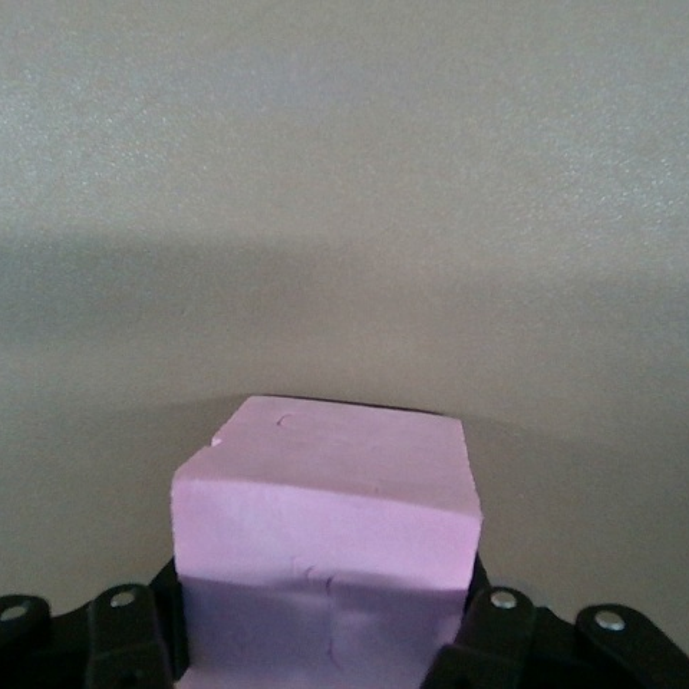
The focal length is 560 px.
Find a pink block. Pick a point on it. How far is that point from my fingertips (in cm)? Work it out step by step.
Where the fingertips would meet: pixel (334, 561), depth ≈ 16.4 cm
Pink block: pixel (327, 517), depth ≈ 11.2 cm
Forward = object depth − fingertip depth = 11.2 − 16.4 = -5.2 cm
Right of the fingertips ≈ 0.2 cm
Down from the fingertips ≈ -2.9 cm
Total distance = √(forward² + right² + down²) = √((-5.2)² + 0.2² + (-2.9)²) = 6.0 cm
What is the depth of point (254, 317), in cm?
16.5
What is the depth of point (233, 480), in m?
0.11
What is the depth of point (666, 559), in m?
0.18
